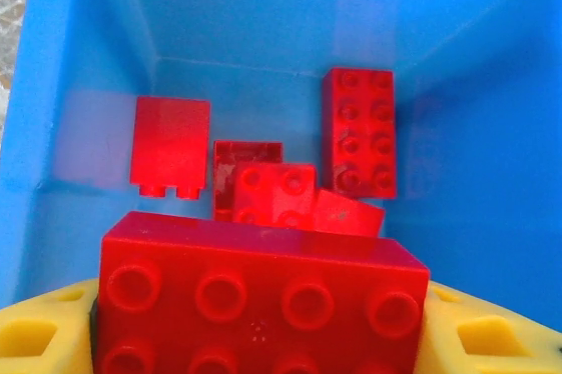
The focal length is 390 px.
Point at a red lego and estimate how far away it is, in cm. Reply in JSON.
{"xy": [215, 309], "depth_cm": 7.2}
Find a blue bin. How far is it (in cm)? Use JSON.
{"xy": [233, 11], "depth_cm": 15.4}
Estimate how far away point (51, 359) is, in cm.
6.1
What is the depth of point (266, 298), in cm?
7.3
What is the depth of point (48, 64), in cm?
9.2
